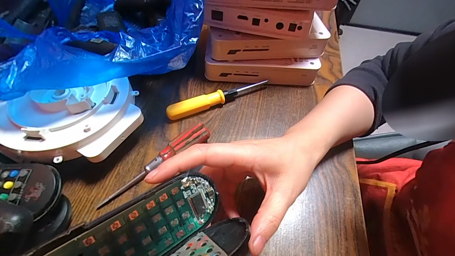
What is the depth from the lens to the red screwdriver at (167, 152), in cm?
25.0
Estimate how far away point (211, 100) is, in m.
0.304
